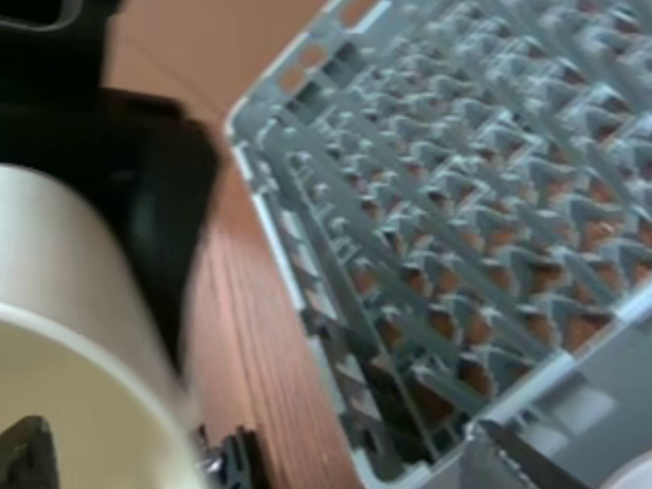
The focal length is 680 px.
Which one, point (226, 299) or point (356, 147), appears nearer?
point (356, 147)

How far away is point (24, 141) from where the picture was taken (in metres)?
0.152

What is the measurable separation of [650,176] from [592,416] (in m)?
0.180

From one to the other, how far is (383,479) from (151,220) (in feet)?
0.932

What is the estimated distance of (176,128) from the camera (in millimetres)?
161

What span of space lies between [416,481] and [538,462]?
0.314m

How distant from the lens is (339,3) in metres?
0.702

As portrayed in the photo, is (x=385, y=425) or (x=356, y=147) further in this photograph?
(x=356, y=147)

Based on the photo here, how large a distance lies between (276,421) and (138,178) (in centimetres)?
49.0

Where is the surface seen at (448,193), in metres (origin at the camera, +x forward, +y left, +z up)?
(0.580, -0.101, 0.044)

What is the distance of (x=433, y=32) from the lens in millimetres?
686

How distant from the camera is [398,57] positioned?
70.5 cm

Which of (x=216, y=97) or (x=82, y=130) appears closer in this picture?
(x=82, y=130)

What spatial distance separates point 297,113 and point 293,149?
0.043m

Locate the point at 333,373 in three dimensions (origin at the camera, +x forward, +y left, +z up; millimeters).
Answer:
(452, -3, -84)

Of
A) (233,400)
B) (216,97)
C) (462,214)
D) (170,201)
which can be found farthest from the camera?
(216,97)

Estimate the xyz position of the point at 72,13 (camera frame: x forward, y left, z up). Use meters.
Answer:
(0.147, 0.058, 0.053)

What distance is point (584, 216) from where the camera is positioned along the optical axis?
0.488 m

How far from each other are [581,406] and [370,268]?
25.0 cm

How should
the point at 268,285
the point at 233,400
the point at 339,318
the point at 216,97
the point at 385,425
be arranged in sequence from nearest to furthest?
the point at 385,425
the point at 339,318
the point at 233,400
the point at 268,285
the point at 216,97

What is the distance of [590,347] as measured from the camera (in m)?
0.352

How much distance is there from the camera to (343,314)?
1.759ft

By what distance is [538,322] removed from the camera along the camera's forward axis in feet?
1.573
